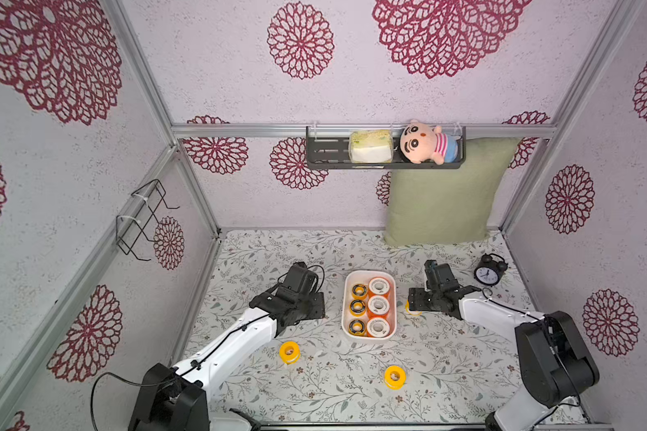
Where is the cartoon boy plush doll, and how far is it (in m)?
(420, 143), 0.857 m
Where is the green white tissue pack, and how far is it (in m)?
(367, 147), 0.919 m
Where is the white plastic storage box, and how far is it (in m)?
(351, 278), 1.021 m
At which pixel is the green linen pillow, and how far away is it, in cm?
(425, 205), 103.5 cm
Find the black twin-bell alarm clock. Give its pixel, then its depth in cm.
(491, 267), 102.5 cm
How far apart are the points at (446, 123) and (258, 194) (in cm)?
69.9
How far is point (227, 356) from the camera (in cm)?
48.1
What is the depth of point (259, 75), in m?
0.845
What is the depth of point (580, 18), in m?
0.760
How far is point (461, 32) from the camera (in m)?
0.778
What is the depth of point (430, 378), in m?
0.866
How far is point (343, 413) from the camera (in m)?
0.810
